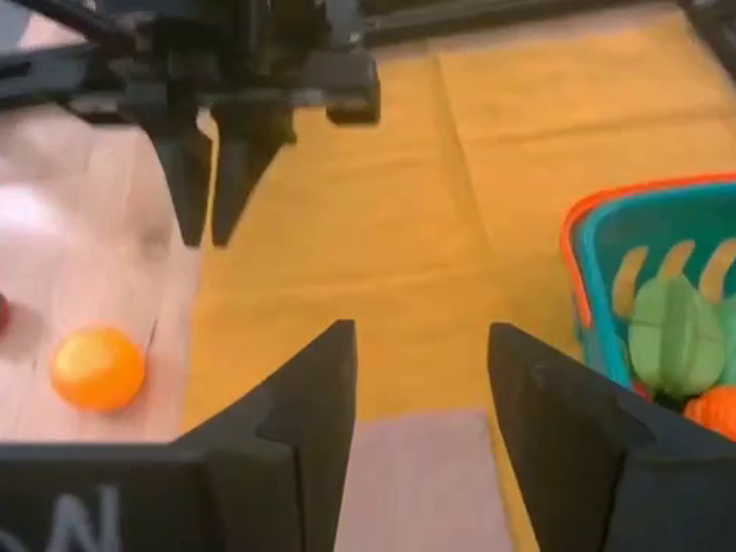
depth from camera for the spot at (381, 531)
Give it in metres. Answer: 0.276 metres
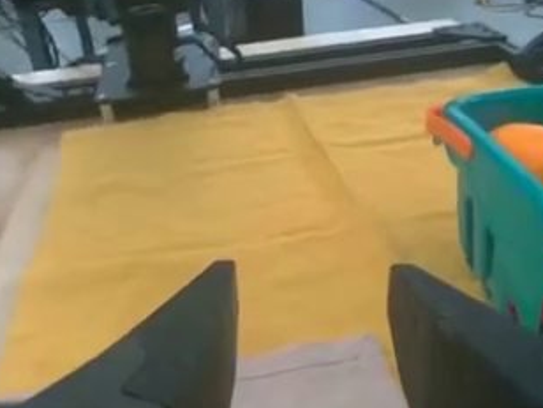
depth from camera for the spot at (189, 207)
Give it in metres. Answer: 0.406 metres
